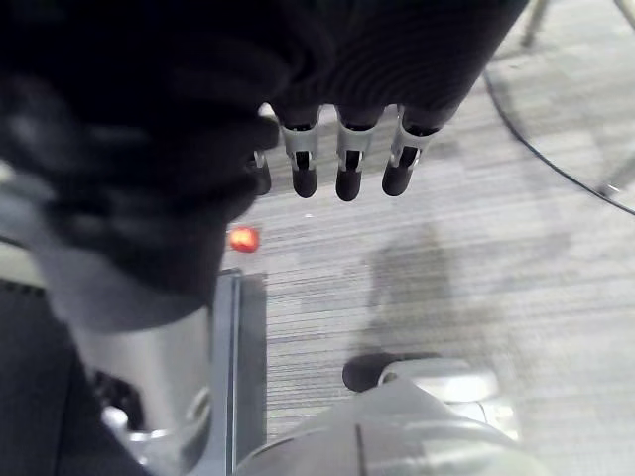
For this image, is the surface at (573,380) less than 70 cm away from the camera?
Yes.
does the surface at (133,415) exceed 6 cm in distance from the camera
Yes.
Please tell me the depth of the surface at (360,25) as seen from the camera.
Approximately 5.8 cm.
